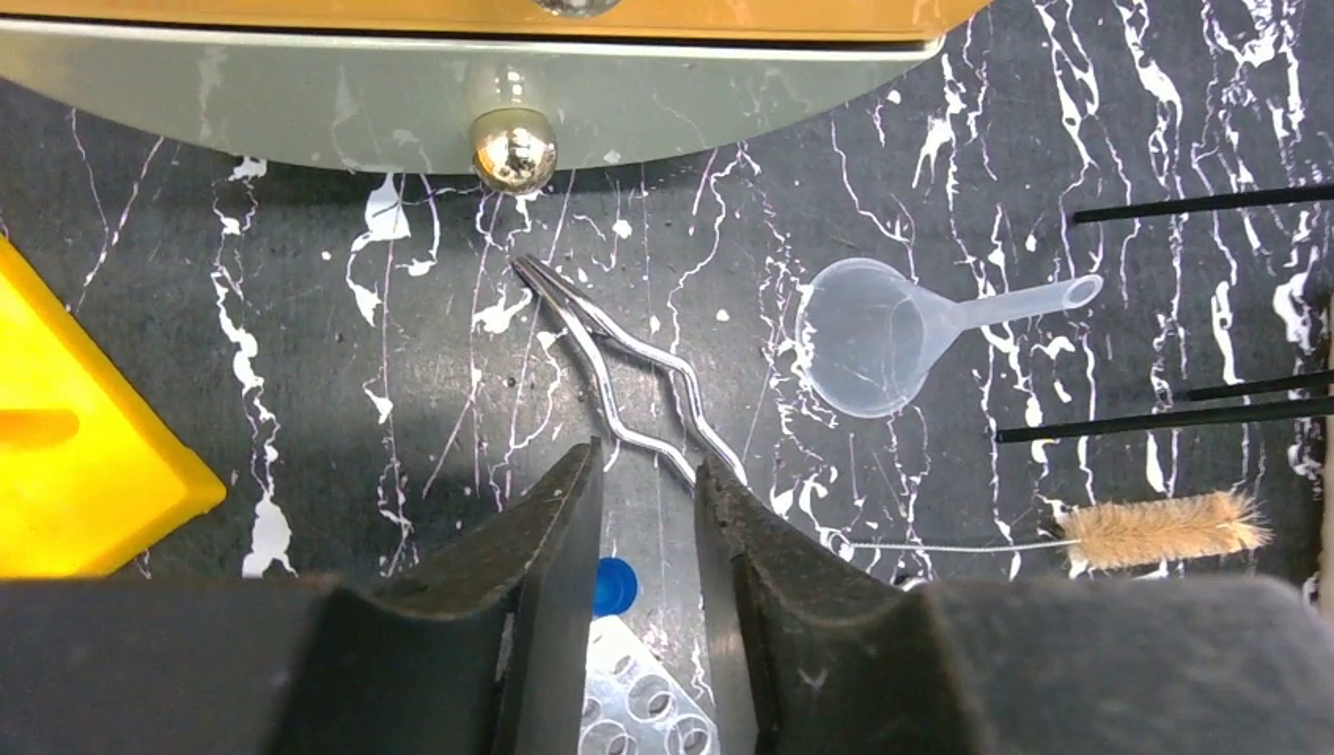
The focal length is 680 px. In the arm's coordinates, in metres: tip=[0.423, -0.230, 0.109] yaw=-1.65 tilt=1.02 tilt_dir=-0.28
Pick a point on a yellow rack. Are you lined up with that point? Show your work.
Yellow rack: at (81, 442)
Where the gripper would land, going straight down: (566, 462)
Gap right in the image ≈ -0.135 m
Gap up in the image ≈ 0.004 m
Image right, in the arm's axes = (cos(yaw), sin(yaw)) = (cos(-1.65), sin(-1.65)) = (-0.079, -0.997)
Image up, in the arm's axes = (-sin(yaw), cos(yaw)) = (0.997, -0.079)
Move = gap right * image right + gap up * image up = -0.135 * (-0.079, -0.997) + 0.004 * (0.997, -0.079) = (0.015, 0.134) m
Target = tip + move = (0.423, -0.230) + (0.015, 0.134) = (0.438, -0.096) m
Length of the move = sqrt(0.015^2 + 0.134^2) = 0.135 m
Lined up (within 0.02 m)? 0.135 >= 0.02, so no
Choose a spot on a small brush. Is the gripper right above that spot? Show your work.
Small brush: at (1166, 527)
Where the gripper would land, going straight down: (566, 462)
Gap right in the image ≈ 0.257 m
Gap up in the image ≈ -0.028 m
Image right, in the arm's axes = (cos(yaw), sin(yaw)) = (cos(-1.65), sin(-1.65)) = (-0.079, -0.997)
Image up, in the arm's axes = (-sin(yaw), cos(yaw)) = (0.997, -0.079)
Move = gap right * image right + gap up * image up = 0.257 * (-0.079, -0.997) + (-0.028) * (0.997, -0.079) = (-0.048, -0.254) m
Target = tip + move = (0.423, -0.230) + (-0.048, -0.254) = (0.375, -0.484) m
Length of the move = sqrt((-0.048)^2 + (-0.254)^2) = 0.258 m
Lined up (within 0.02 m)? 0.258 >= 0.02, so no
